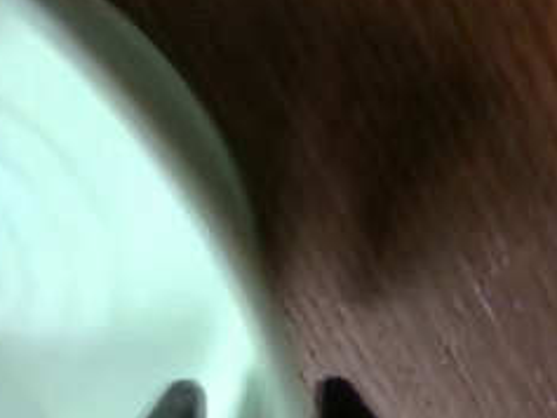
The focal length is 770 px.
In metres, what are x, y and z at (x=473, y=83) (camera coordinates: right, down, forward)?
(0.025, -0.016, 0.097)

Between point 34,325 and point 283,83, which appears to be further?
point 34,325

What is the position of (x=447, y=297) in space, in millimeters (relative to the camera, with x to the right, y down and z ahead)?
(24, 12, 109)

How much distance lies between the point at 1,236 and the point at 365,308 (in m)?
0.056

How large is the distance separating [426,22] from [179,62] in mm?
33

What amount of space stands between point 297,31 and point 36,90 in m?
0.038

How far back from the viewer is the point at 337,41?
97 mm

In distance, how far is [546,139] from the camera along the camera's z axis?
3.90 inches

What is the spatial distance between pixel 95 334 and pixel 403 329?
0.047 meters

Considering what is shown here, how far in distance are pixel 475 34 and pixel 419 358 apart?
4.7 centimetres

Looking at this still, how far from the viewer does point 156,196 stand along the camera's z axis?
109 mm

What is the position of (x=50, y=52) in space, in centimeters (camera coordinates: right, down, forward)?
(-3.2, -2.2, 10.3)

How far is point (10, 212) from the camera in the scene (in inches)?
4.48

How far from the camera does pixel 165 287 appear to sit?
114 mm

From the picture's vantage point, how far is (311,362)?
0.116 m

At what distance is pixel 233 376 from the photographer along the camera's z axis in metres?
0.115

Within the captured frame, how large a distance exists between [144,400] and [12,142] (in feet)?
0.147

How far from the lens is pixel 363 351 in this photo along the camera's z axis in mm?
114

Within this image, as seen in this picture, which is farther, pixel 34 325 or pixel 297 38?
pixel 34 325

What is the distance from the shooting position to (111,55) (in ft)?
0.331
